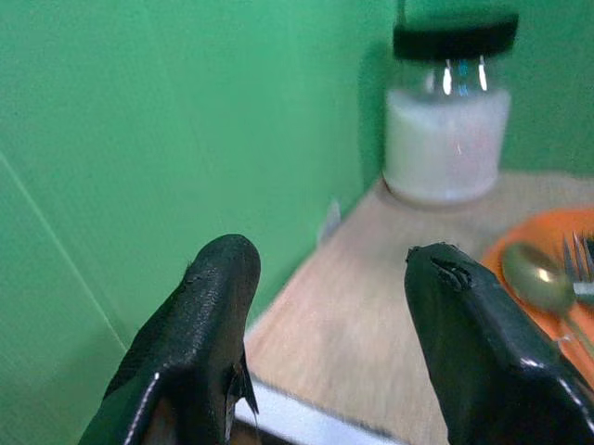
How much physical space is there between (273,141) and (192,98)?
6.8 cm

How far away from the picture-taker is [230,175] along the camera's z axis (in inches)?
8.44

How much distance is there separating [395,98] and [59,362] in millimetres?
300

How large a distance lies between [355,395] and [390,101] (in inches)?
9.64

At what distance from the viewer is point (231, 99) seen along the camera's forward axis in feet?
0.67

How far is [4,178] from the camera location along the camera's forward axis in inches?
5.02

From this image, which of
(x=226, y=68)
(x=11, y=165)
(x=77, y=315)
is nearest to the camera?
(x=11, y=165)

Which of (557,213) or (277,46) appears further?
(557,213)

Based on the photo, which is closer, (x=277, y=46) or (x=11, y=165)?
(x=11, y=165)

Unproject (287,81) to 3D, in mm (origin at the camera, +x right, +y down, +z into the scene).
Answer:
(-9, -91, 241)

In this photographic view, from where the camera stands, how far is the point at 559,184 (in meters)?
0.36

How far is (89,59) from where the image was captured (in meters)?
0.14

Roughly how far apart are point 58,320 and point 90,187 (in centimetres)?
5.4

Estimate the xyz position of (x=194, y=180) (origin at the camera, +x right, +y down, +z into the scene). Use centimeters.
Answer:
(-5.5, -2.2, 19.4)

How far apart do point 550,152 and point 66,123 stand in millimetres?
405

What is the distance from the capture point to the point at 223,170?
0.685ft

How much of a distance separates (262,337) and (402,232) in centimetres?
14.7

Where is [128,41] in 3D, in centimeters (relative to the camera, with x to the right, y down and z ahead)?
(-7.0, -7.4, 15.3)

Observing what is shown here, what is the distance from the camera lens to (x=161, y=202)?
179 mm

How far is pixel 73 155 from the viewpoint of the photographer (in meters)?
0.14

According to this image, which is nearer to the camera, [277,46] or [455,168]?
[277,46]

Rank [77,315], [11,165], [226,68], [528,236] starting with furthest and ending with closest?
[528,236], [226,68], [77,315], [11,165]

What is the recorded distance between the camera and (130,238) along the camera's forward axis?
170mm
